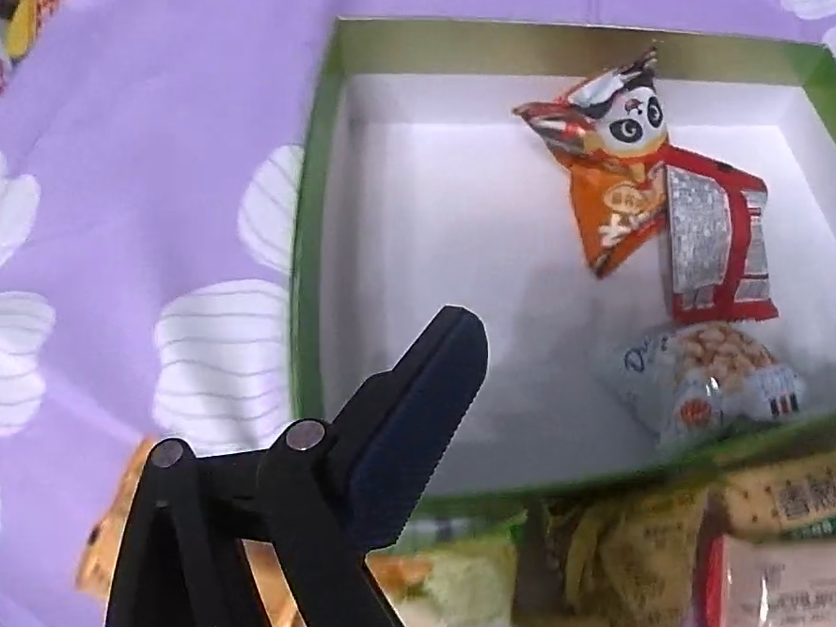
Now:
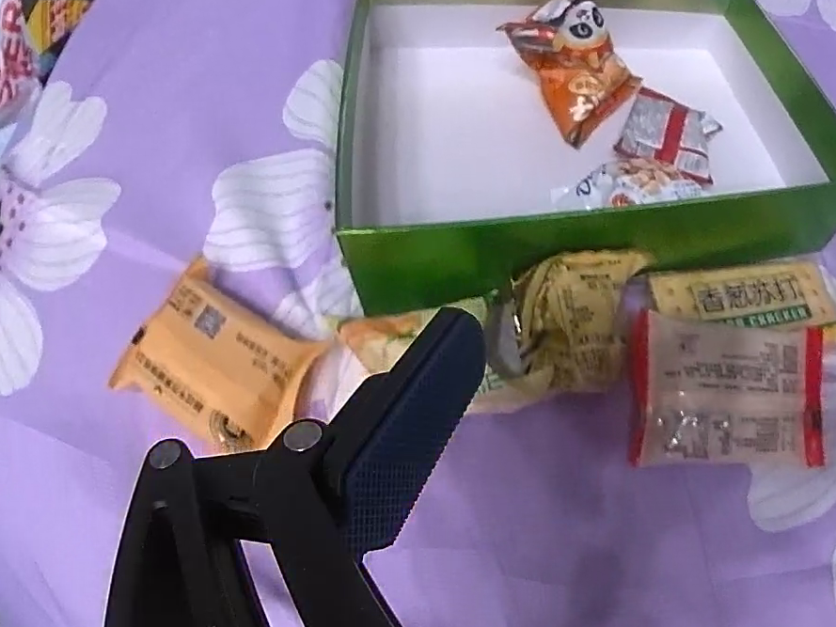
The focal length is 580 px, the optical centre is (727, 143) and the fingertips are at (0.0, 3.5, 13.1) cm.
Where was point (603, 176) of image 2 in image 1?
[662, 352]
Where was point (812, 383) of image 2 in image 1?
out of view
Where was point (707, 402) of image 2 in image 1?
out of view
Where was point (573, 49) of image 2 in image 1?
[611, 155]
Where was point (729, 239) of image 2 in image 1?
[813, 415]
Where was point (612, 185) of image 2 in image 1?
[677, 375]
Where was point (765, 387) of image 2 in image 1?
out of view
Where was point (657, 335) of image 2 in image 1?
[734, 563]
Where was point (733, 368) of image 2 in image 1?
[822, 596]
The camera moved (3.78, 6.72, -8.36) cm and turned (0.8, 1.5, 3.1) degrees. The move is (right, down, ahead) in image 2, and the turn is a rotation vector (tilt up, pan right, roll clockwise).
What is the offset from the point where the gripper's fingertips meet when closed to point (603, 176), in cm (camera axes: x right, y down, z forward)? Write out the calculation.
In image 1: (662, 352)
Lens distortion: small
Corrected for the turn = (662, 352) rotated by (-0.8, -1.5, -3.1) degrees = (658, 366)
Parallax in y = 366 - 176 = 190 px
Pixels from centre = 366 - 143 = 223 px
Depth = (focal length * move down - pixels from centre * move ahead) / parallax = (580 * 6.72 - 223 * (-8.36)) / 190 = (3897.6 - (-1864.28)) / 190 = 5761.88 / 190 = 30.3 cm
Right of the camera = (x - centre x) * depth / focal length = (603 - 727) * 30.3 / 580 = -6.5 cm
Down from the camera = (y - centre y) * depth / focal length = (176 - 143) * 30.3 / 580 = 1.7 cm
Offset = (right, down, depth) - fingertips = (-6.5, 1.7, 30.3) - (0.0, 3.5, 13.1) = (-6.5, -1.8, 17.2) cm
Would closing now pinch that exact spot? no
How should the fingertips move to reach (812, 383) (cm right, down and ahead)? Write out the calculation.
In image 1: out of view, so can't triangulate
Depth ~ 26.2 cm
Right of the camera ~ 4.2 cm
Down from the camera ~ 11.6 cm
Offset = (right, down, depth) - fingertips = (4.2, 11.6, 26.2) - (0.0, 3.5, 13.1) = (4.2, 8.1, 13.1) cm
Would closing now pinch that exact spot? no
